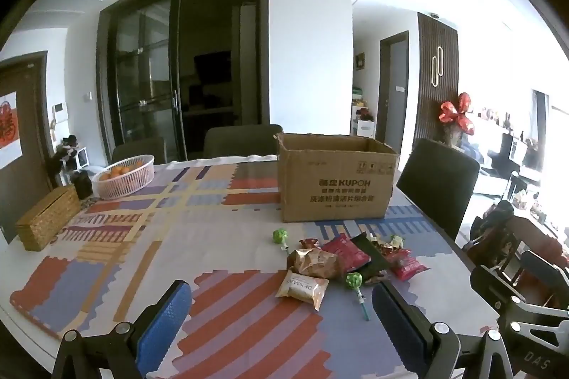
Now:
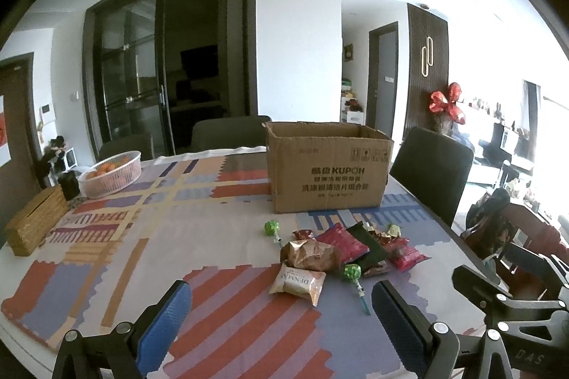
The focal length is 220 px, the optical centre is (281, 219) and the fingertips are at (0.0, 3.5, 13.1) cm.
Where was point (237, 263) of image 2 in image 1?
[246, 268]
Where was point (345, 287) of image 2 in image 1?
[347, 294]
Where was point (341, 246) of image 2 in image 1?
[345, 255]
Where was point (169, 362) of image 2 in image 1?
[178, 357]
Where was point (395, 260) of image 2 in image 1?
[396, 270]
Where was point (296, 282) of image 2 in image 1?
[300, 287]
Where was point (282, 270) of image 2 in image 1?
[287, 276]
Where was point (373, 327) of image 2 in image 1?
[371, 332]
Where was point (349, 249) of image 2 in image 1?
[352, 258]
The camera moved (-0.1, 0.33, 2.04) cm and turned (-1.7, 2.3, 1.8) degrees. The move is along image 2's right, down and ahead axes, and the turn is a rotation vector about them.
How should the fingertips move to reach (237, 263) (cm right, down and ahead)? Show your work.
Same point in image 1: (246, 268)
Lens distortion: small
With the camera's turn undone = (246, 268) rotated by (1.7, -2.3, -1.8) degrees = (239, 263)
Shift in x = 239 - 237 = 2 px, too small to triangulate
Depth by eye ≈ 31.8 cm
Right of the camera ≈ -6.5 cm
Down from the camera ≈ 6.5 cm
From the fingertips = (right, down, depth) - fingertips = (-6.5, 6.5, 31.8) - (0.0, 3.5, 13.1) = (-6.5, 3.0, 18.7) cm
Would the fingertips close on that exact spot? no
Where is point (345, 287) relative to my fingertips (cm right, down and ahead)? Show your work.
Same point in image 1: (347, 294)
Lens distortion: small
With the camera's turn undone = (347, 294) rotated by (1.7, -2.3, -1.8) degrees = (339, 284)
Shift in x = 339 - 345 = -6 px, too small to triangulate
Depth by eye ≈ 27.6 cm
Right of the camera ≈ 8.6 cm
Down from the camera ≈ 9.1 cm
From the fingertips = (right, down, depth) - fingertips = (8.6, 9.1, 27.6) - (0.0, 3.5, 13.1) = (8.6, 5.6, 14.5) cm
Would the fingertips close on that exact spot? no
